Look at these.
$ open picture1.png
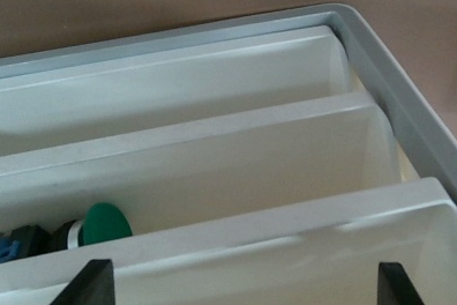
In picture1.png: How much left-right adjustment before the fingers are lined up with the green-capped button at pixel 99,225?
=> 7.4 cm left.
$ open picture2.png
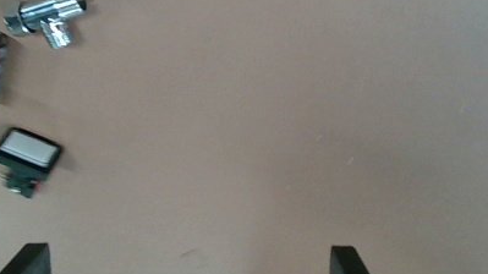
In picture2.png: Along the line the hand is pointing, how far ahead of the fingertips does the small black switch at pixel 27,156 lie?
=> 22.8 cm forward.
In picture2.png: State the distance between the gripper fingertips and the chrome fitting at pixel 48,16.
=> 24.2 cm away.
